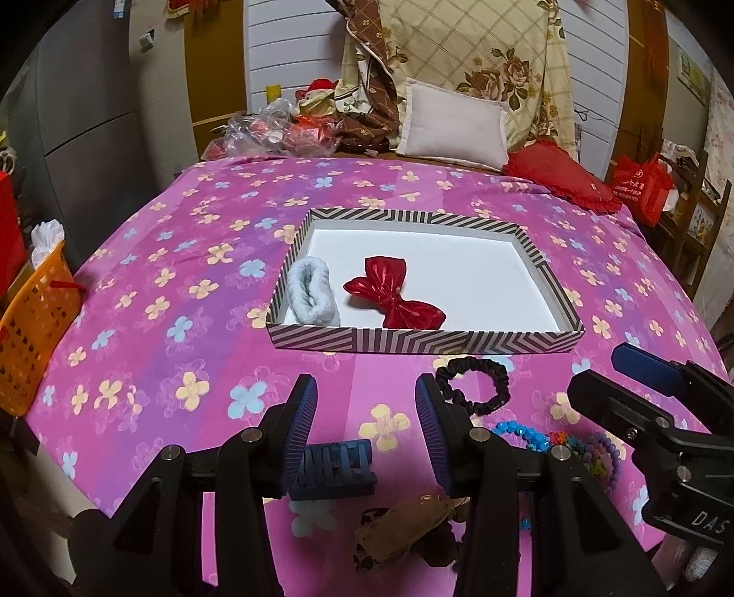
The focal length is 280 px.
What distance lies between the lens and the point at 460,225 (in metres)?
0.402

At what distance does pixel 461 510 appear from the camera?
151 millimetres

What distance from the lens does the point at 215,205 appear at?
50.0cm

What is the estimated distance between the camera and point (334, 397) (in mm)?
232

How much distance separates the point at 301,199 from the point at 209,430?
443mm

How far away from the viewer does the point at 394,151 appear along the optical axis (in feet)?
2.884

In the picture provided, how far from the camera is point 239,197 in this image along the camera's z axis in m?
0.525

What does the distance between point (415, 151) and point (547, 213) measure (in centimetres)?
50.9

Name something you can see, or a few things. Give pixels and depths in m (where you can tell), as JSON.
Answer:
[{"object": "pale blue fluffy scrunchie", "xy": [312, 299], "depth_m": 0.258}, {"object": "striped tray", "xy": [413, 342], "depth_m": 0.247}, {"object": "orange basket", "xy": [32, 331]}, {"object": "red bow", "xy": [394, 294], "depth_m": 0.292}, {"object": "red cushion", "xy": [559, 179], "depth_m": 0.642}]

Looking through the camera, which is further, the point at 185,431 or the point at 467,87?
the point at 467,87

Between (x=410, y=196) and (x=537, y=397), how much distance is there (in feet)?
1.320

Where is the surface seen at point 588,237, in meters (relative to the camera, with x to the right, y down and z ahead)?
(0.495, -0.160, 0.475)

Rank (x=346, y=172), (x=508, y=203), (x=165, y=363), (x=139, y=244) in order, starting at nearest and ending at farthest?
(x=165, y=363) < (x=139, y=244) < (x=508, y=203) < (x=346, y=172)

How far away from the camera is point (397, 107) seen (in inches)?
33.64

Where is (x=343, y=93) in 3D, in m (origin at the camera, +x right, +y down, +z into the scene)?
(-0.087, -0.791, 0.819)

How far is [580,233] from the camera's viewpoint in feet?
1.575

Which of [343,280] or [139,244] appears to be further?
[139,244]

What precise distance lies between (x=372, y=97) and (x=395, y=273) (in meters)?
0.852
